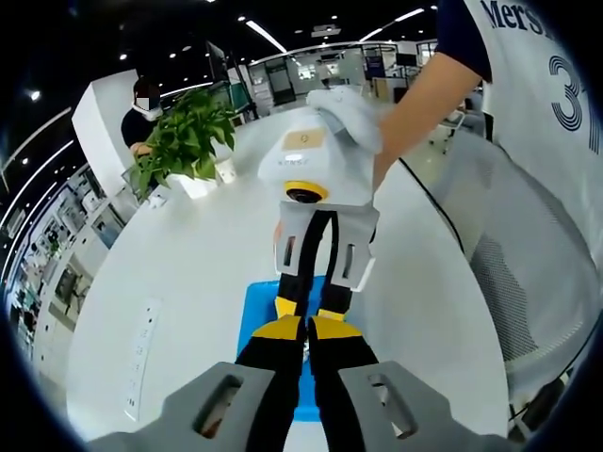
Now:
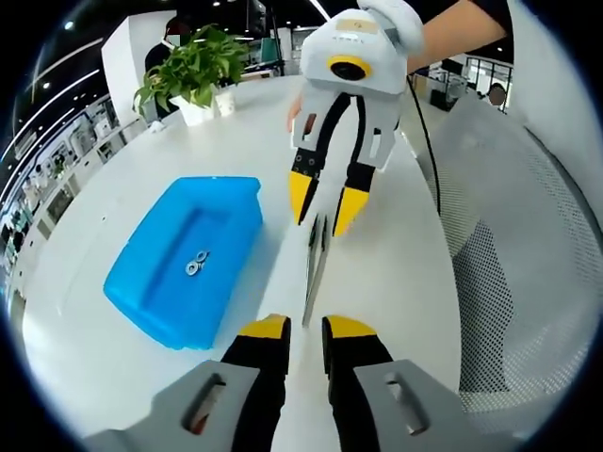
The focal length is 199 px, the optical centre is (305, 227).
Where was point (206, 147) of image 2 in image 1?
[233, 226]
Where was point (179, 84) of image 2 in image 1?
[178, 161]
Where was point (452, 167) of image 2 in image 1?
[458, 199]
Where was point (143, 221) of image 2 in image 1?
[240, 334]
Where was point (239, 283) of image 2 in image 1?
hidden
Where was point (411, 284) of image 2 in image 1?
[455, 308]
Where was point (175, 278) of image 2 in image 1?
hidden
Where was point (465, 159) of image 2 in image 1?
[468, 191]
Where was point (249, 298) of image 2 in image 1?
hidden
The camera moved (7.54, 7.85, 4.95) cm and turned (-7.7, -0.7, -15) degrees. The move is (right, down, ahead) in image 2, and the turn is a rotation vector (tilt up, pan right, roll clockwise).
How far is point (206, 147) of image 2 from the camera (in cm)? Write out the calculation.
Match in image 1: (233, 226)
Lens distortion: too large to triangulate
Depth ≈ 38.2 cm
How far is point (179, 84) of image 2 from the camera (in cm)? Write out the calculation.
Match in image 1: (178, 161)
Lens distortion: too large to triangulate
Depth ≈ 35.6 cm
